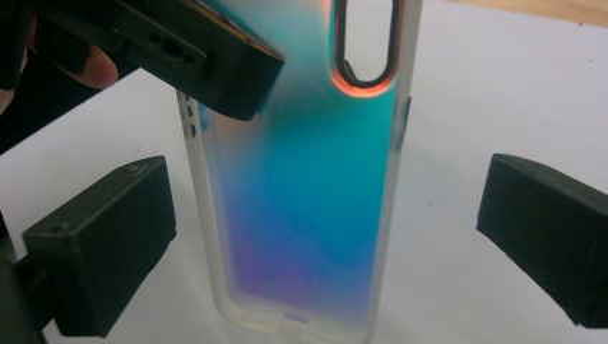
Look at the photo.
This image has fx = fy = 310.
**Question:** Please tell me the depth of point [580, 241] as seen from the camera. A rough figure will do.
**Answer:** 65 mm.

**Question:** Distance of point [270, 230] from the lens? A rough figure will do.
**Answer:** About 126 mm from the camera.

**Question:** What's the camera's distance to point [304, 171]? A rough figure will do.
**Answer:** Somewhere near 111 mm.

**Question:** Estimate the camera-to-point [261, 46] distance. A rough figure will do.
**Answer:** Roughly 96 mm from the viewpoint.

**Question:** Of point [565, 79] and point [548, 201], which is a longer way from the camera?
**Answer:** Point [565, 79], by depth.

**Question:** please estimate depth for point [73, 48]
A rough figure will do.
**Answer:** 130 mm.

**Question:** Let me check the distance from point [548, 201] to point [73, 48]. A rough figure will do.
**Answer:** Roughly 174 mm.

